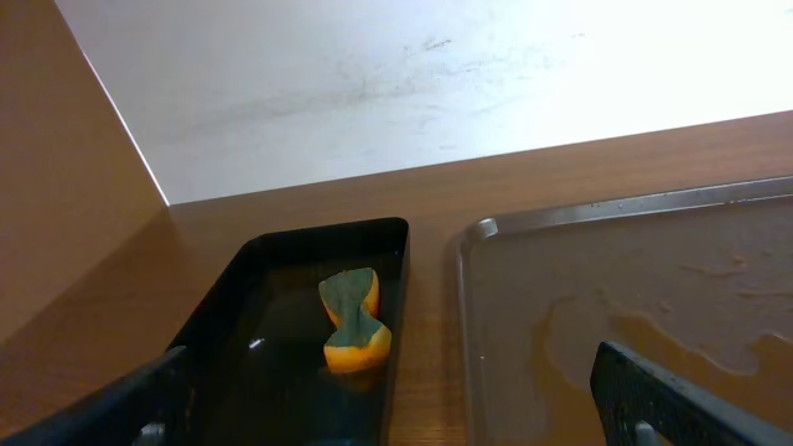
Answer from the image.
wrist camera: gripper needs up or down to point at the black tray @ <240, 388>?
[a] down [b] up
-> a
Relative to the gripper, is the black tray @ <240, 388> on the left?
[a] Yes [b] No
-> a
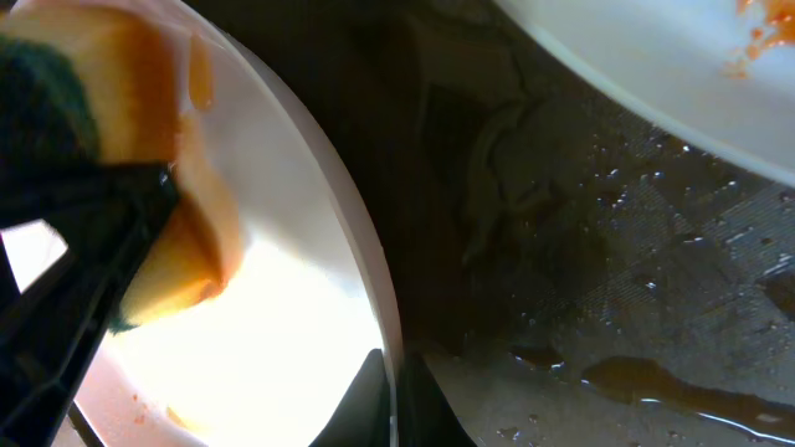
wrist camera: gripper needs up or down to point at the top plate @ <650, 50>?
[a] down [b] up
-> b
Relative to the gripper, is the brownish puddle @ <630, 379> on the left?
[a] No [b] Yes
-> a
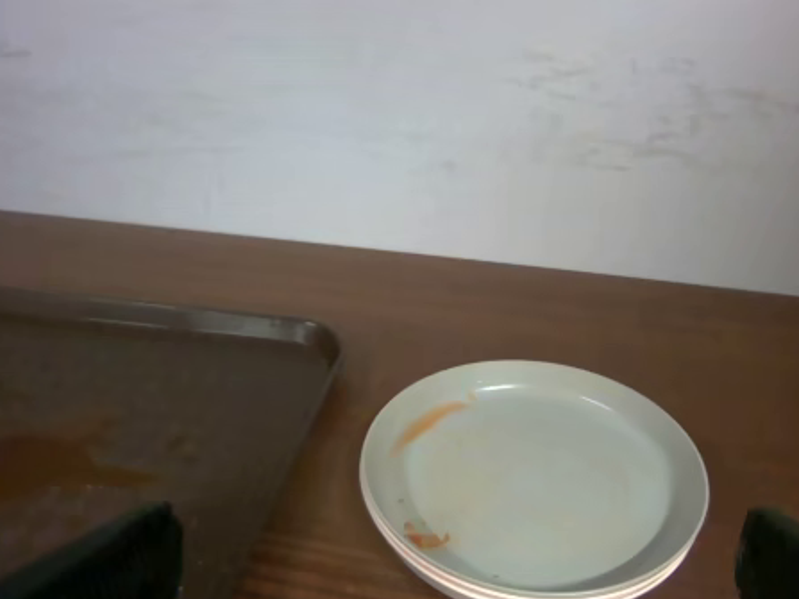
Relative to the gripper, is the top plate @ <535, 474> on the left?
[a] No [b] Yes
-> a
